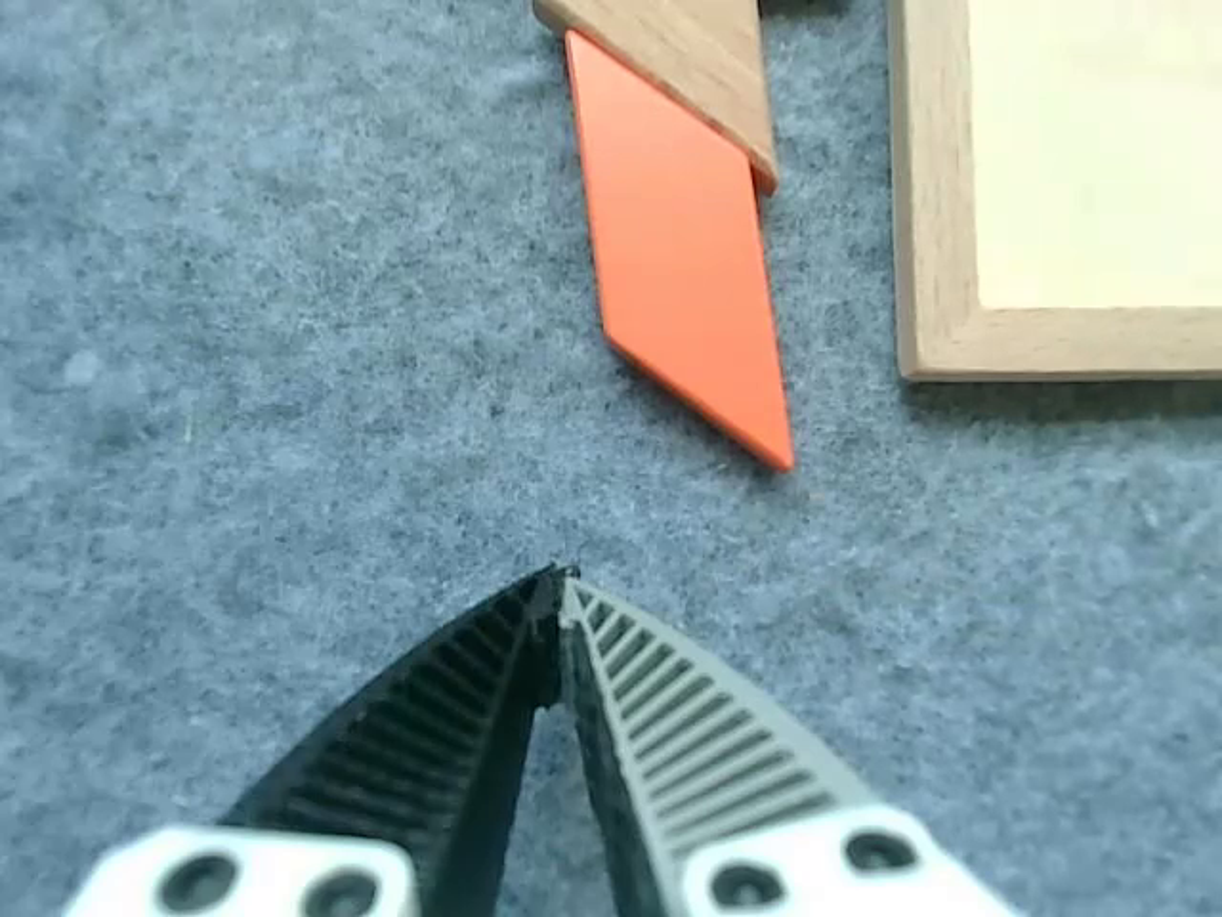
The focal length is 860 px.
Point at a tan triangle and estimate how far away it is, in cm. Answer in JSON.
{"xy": [697, 48], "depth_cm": 13.1}
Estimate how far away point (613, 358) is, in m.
0.137
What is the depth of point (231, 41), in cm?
14.1
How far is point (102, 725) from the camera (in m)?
0.133
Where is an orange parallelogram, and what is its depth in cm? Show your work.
Pixel: (680, 272)
Edge pixels: (596, 262), (758, 238)
Size in the image = sqrt((758 - 596)^2 + (262 - 238)^2) = 164 px
Real size: about 2.4 cm
Depth = focal length * real size / size in the image = 860 * 2.4 / 164 = 12.6 cm
